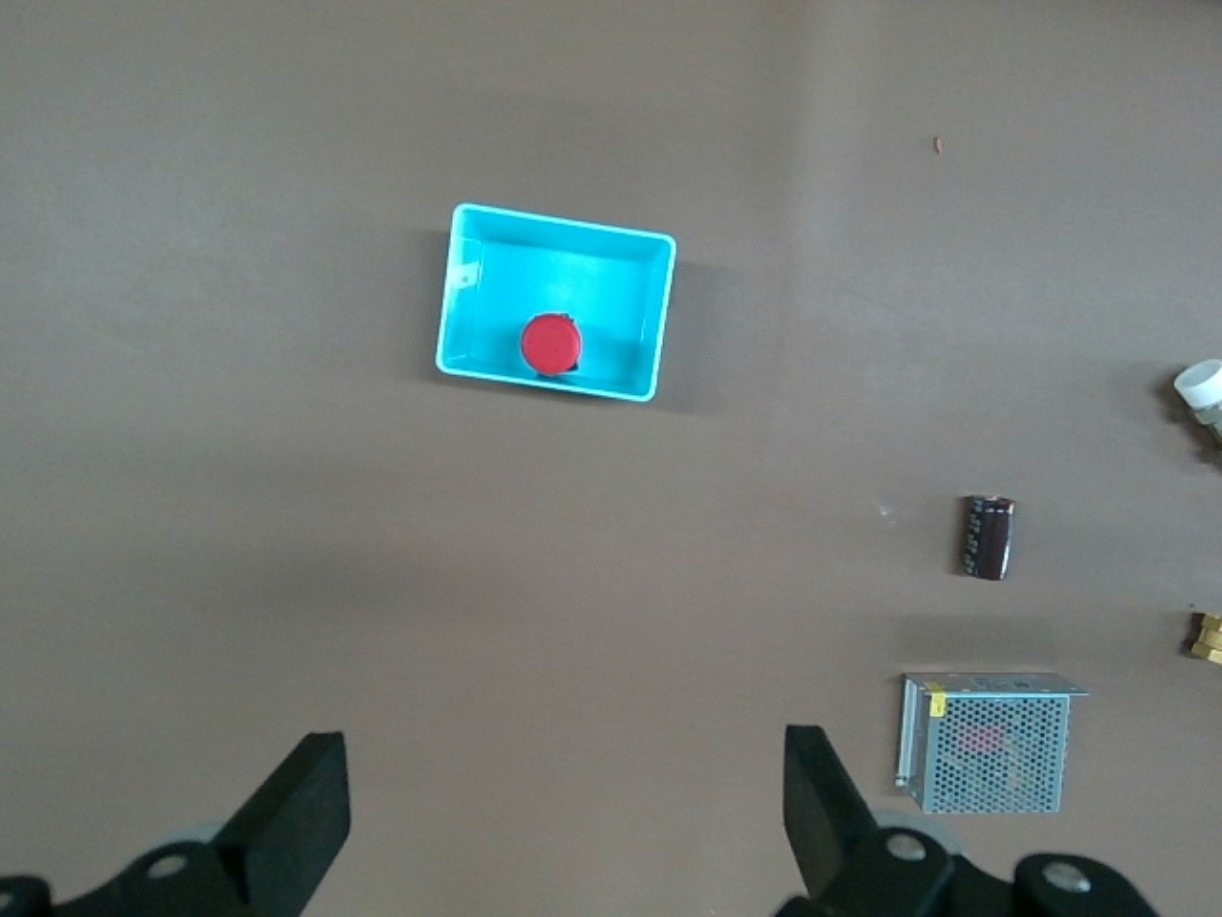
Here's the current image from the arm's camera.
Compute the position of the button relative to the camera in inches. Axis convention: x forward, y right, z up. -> 18.4, -1.6, 3.0
